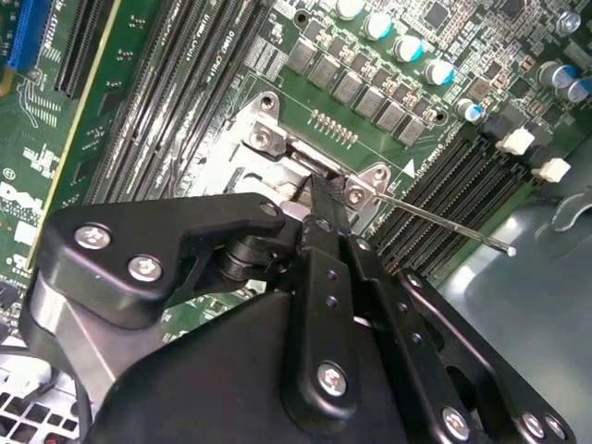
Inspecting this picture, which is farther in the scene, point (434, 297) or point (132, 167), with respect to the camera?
point (132, 167)

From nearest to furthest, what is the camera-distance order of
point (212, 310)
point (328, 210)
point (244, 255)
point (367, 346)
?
point (367, 346), point (244, 255), point (328, 210), point (212, 310)

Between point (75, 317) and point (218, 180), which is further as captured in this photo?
point (218, 180)

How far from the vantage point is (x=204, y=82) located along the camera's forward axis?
143 millimetres

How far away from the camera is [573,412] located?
11.4 centimetres

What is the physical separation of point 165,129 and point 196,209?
0.230 feet

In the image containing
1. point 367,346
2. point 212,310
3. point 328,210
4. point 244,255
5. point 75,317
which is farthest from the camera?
point 212,310

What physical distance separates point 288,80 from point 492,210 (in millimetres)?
107

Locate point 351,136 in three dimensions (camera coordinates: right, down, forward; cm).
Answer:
(2.4, -3.5, 15.3)

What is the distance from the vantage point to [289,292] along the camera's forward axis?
3.65 inches

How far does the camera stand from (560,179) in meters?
0.156

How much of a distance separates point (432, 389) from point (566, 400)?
3.11 inches

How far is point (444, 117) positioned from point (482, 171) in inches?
1.20

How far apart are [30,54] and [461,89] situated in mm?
167

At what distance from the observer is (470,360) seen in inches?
3.97

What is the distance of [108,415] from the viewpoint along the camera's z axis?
0.051 metres

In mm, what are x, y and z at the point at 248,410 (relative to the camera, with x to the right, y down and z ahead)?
(-8, 31, 60)

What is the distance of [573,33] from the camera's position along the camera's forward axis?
0.442ft

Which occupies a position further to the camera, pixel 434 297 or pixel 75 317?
pixel 434 297

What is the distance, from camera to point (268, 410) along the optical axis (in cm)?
6.1

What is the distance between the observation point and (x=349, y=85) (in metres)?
0.139

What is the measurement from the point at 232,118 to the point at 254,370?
10.9 centimetres

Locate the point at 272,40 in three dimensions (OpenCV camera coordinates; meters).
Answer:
(-0.008, -0.067, 0.137)
